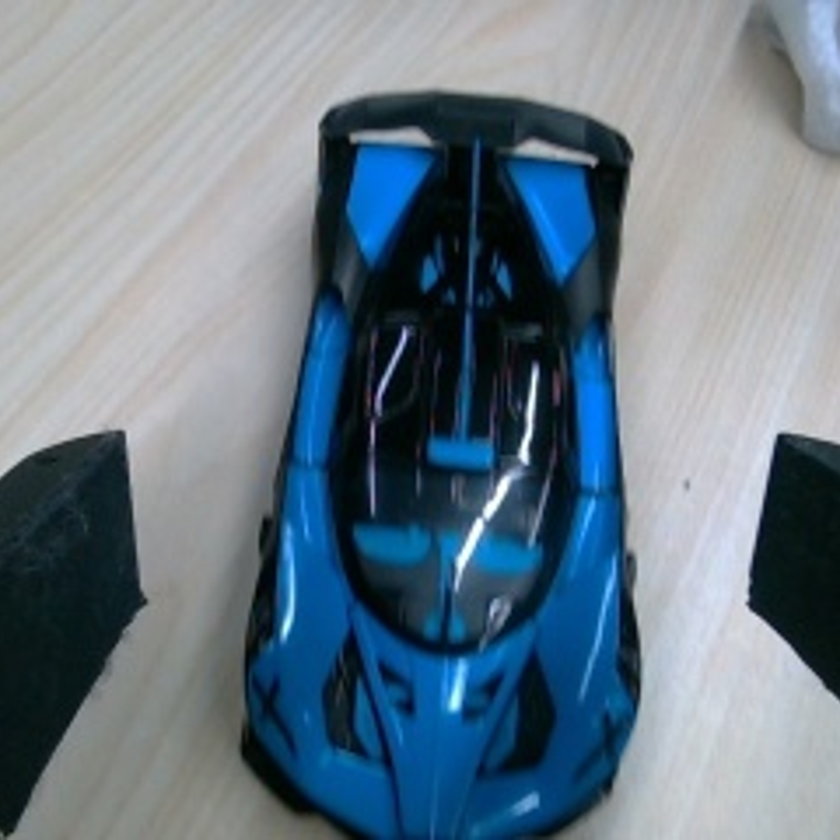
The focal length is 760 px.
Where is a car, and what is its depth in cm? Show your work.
Pixel: (442, 642)
Edges: (280, 459), (620, 471)
Size in pixels = sqrt((620 - 280)^2 + (471 - 459)^2) = 340 px
Physical size ≈ 6.3 cm
Depth = focal length * physical size / size in pixels = 760 * 6.3 / 340 = 14.1 cm
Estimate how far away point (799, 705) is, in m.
0.147
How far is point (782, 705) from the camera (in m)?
0.147
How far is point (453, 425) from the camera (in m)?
0.141
